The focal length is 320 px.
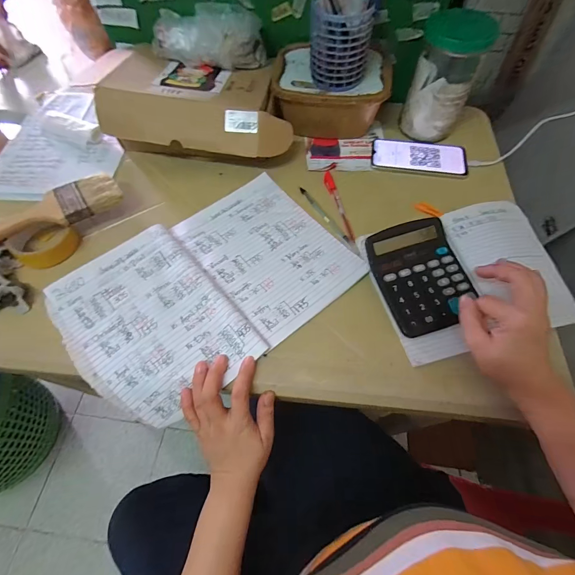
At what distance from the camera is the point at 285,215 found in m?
0.507

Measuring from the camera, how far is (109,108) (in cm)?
49.5

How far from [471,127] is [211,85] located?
464mm

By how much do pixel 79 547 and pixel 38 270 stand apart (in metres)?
0.830

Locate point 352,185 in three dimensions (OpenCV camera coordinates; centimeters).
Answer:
(11.4, -17.7, 56.2)

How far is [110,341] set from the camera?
1.312 ft

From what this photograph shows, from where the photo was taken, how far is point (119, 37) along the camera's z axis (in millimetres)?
612

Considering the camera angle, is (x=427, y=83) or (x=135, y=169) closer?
(x=427, y=83)

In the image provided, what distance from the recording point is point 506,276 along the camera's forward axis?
350mm

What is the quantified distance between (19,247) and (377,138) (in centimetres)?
60.2

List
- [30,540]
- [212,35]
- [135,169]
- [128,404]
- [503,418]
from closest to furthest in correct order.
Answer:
[503,418], [128,404], [212,35], [135,169], [30,540]

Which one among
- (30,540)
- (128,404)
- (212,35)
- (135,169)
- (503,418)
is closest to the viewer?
(503,418)

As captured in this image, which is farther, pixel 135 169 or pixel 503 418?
pixel 135 169

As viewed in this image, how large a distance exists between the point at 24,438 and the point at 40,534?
0.253 m

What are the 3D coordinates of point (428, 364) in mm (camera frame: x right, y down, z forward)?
(169, 92, 383)

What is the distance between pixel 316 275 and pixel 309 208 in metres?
0.125

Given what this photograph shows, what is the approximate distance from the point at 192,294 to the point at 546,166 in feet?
3.524

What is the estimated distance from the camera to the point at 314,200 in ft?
1.718

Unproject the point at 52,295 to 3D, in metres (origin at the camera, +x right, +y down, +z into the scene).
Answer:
(-0.308, 0.010, 0.421)

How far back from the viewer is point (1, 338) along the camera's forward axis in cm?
47.5

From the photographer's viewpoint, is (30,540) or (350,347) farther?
(30,540)

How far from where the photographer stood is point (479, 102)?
142.8 centimetres

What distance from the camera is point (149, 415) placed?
39.1cm
